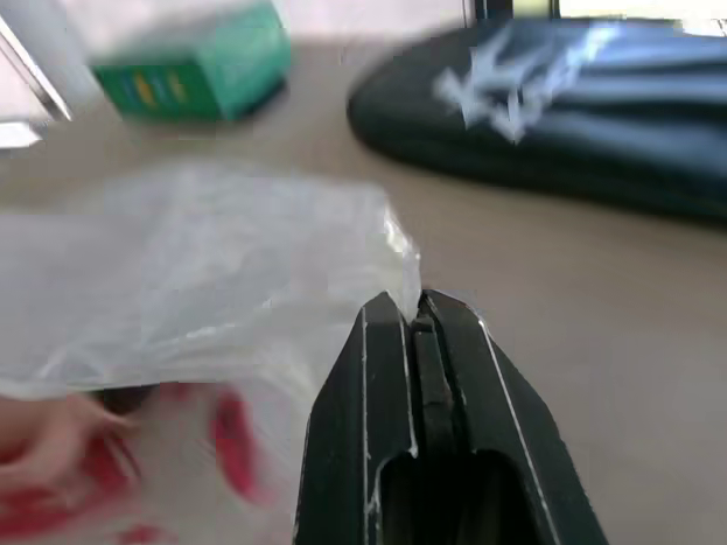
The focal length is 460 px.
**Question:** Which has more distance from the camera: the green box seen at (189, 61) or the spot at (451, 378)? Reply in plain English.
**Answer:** Of the spot at (451, 378) and the green box seen at (189, 61), the one farther from the camera is the green box seen at (189, 61).

